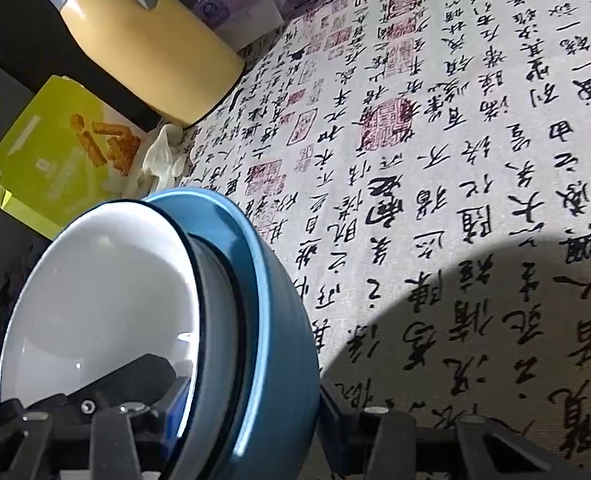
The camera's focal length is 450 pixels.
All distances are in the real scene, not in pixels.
[INFO] Euclidean the spot at (445, 203)–the spot at (104, 5): 478 millimeters
[INFO] the spot at (139, 64) distance to camera: 528 millimeters
[INFO] the spot at (171, 179) z distance from camera: 518 millimeters
[INFO] the spot at (171, 179) ↔ the spot at (232, 324) distance: 438 millimeters
[INFO] the spot at (588, 354) → the spot at (361, 66) length: 330 millimeters
[INFO] distance from camera to the spot at (445, 203): 251 millimeters
[INFO] the spot at (232, 324) depth from viewpoint: 111 millimeters
[INFO] the spot at (361, 66) vs the spot at (104, 5) closest: the spot at (361, 66)
